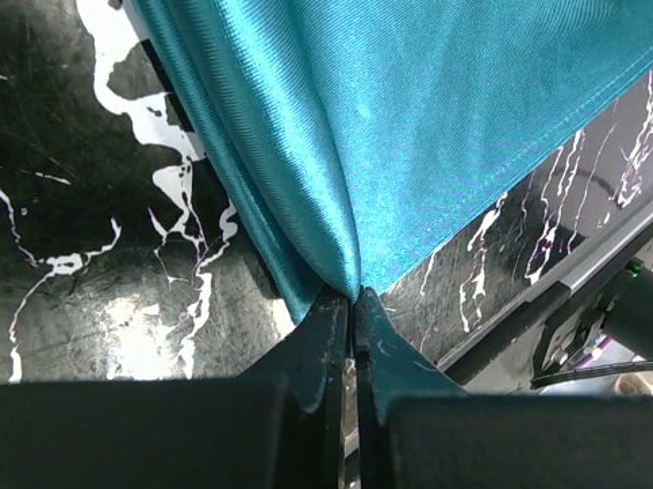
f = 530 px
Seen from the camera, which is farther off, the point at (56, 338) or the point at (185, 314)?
The point at (185, 314)
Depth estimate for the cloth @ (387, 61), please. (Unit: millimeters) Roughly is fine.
About 142 millimetres
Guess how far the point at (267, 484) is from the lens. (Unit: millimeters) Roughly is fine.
About 32 millimetres
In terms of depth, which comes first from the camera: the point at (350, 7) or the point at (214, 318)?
The point at (350, 7)
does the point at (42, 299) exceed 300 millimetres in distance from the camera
No
